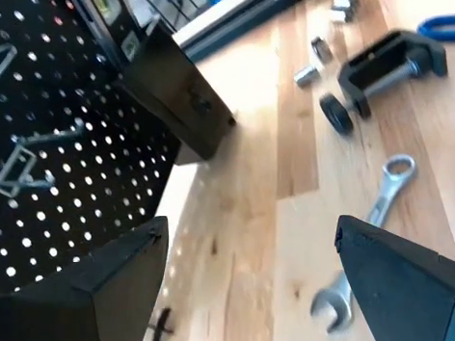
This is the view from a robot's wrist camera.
fingertips → the black clamp at (x=385, y=70): 0.238 meters
fingertips to the silver wrench at (x=384, y=203) along approach axis: 0.116 meters
the silver wrench at (x=384, y=203) left/right of gripper: right
